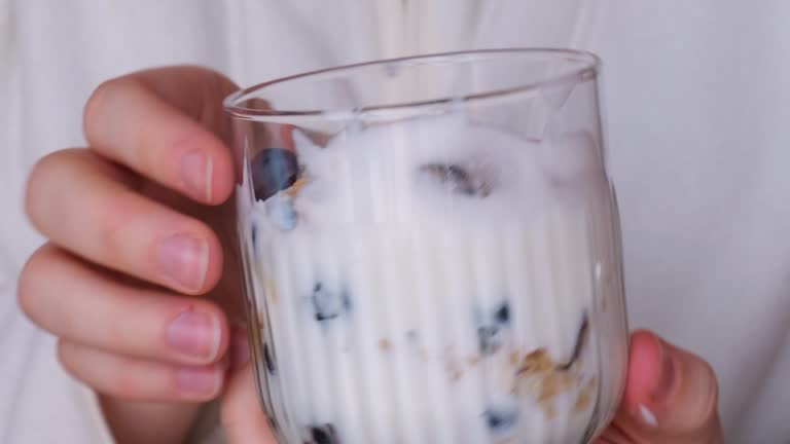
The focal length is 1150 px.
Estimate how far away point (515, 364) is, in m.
0.228
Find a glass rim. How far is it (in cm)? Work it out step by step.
Position in the image: (559, 53)
Edge pixels: (222, 103), (599, 63)
Apparent size = sqrt((599 - 222)**2 + (103 - 63)**2) = 379 px
Physical size ~ 7.8 cm
Depth = focal length * physical size / apparent size = 1150 * 7.8 / 379 = 23.7 cm
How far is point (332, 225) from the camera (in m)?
0.225
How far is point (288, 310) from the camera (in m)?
0.235
